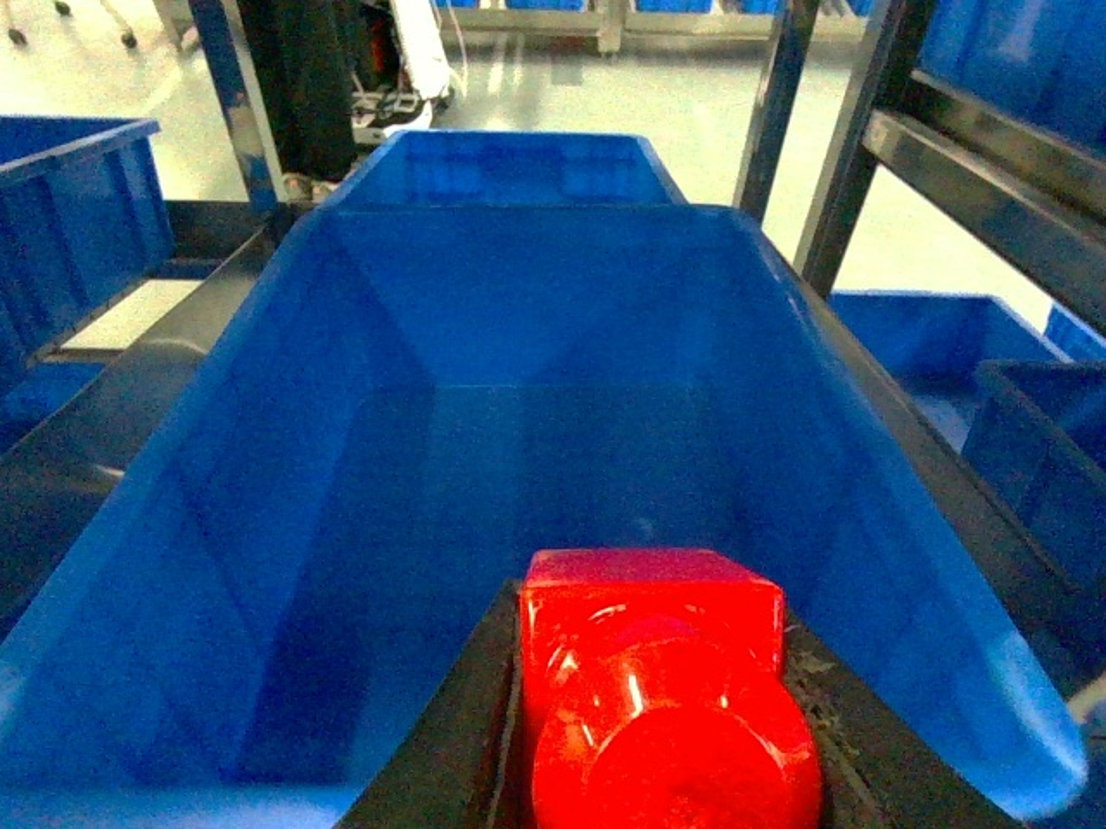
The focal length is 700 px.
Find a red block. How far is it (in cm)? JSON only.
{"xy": [666, 693], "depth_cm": 6.6}
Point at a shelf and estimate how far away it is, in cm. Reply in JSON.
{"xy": [781, 104], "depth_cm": 85.5}
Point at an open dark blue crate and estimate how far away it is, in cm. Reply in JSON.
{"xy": [503, 398], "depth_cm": 59.9}
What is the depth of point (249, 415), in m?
0.37
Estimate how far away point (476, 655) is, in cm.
7.6
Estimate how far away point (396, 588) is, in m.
0.44
